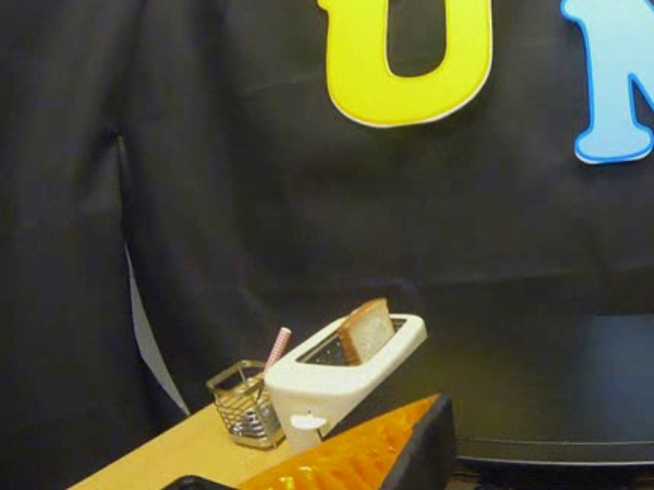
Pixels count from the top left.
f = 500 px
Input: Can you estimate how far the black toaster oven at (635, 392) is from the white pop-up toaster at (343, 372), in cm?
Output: 24.2 cm.
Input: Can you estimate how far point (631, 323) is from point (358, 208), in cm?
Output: 46.7 cm.
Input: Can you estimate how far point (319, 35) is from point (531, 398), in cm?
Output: 70.5 cm.
